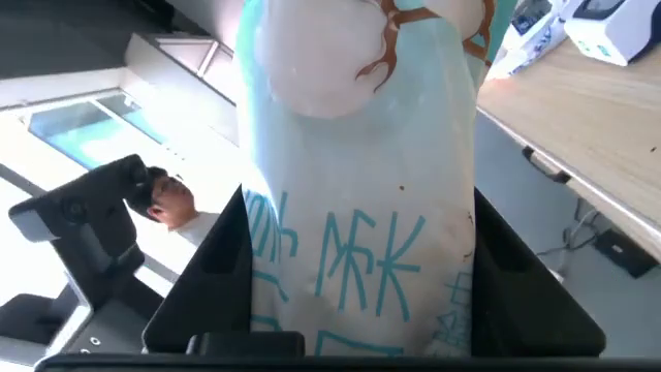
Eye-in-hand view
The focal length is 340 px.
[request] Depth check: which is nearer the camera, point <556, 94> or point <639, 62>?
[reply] Point <639, 62>
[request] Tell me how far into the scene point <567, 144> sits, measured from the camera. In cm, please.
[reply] 33.4cm
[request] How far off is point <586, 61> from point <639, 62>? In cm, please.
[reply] 7.5cm
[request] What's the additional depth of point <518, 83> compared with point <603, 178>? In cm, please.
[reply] 21.8cm
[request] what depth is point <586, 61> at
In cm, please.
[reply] 38.1cm
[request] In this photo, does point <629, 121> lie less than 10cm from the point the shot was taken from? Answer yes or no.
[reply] No
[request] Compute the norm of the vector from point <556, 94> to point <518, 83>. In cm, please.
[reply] 11.0cm
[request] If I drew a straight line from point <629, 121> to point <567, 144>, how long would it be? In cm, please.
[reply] 5.3cm
